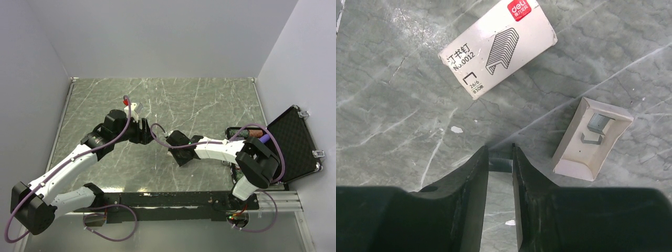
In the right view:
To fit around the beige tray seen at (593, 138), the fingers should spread 3 cm.
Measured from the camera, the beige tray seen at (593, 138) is 14 cm away.
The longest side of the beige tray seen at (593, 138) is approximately 5 cm.
